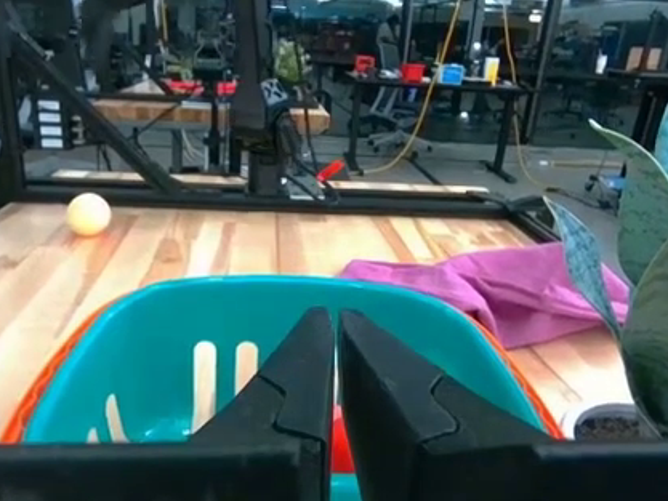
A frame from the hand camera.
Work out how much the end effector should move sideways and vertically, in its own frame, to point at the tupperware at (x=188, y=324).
3.0 inches left, 4.0 inches down

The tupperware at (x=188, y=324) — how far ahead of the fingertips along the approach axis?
7.3 inches

